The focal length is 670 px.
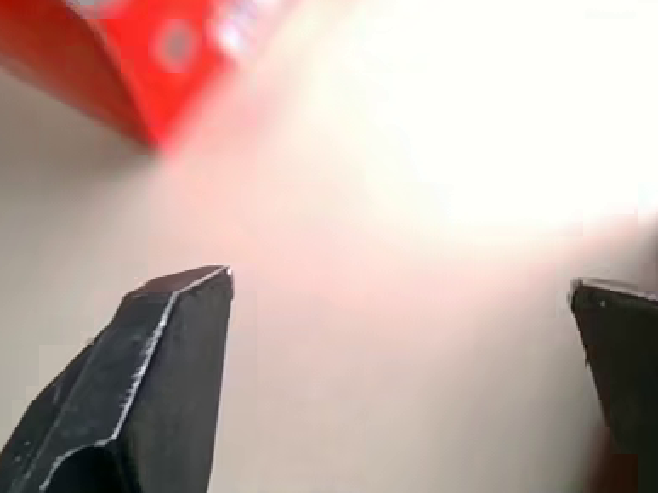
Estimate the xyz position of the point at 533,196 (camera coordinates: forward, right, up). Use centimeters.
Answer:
(22.2, 6.8, 1.7)

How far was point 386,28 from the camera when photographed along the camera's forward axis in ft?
0.80

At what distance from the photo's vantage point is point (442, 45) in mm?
242

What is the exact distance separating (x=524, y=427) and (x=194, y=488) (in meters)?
0.14

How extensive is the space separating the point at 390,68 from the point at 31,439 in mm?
201

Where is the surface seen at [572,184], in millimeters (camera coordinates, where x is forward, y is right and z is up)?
(223, 82, 21)

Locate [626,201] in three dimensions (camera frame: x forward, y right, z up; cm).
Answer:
(22.0, 10.0, 1.5)

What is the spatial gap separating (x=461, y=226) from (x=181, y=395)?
0.16 metres

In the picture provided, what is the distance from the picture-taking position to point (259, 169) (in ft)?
0.74

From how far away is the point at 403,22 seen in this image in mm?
245

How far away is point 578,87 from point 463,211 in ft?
0.21

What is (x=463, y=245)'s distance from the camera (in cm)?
21.8

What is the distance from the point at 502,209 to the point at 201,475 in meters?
0.16

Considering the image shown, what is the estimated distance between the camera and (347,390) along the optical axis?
0.20 m

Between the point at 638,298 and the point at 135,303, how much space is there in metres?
0.06

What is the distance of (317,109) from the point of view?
0.23m

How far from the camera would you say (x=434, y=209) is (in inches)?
8.73

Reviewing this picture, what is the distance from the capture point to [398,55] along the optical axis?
241 mm
